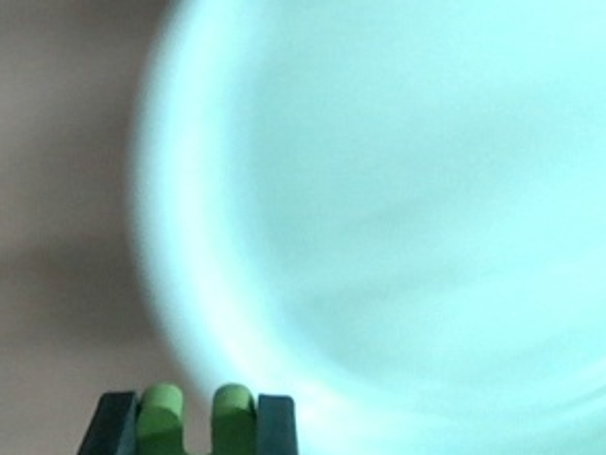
How much extra depth does the spot at pixel (x=485, y=383) have over the spot at pixel (x=222, y=71), in centimeters? Tell me briefly. Depth difference is 5.9 cm.
Could you check which is nearer to the camera, the spot at pixel (x=187, y=63) or the plate located at (x=518, y=106)? Tell me briefly. The spot at pixel (x=187, y=63) is the nearer one.
Could you estimate how far the spot at pixel (x=69, y=1) is from the camera, in centimeters? Tell me briefly. That's 18.2 cm.
From the camera, how far is the spot at pixel (x=511, y=340), in centimeters? Tell me briefly. Looks like 23.5 cm.
At what distance from the camera does the spot at pixel (x=9, y=329) appear, in centimeters? Tell me briefly. The depth is 21.2 cm.
Please report the distance between the lens and the spot at pixel (x=600, y=257). Report lengths in centimeters. Tell me briefly. Looks like 23.0 cm.
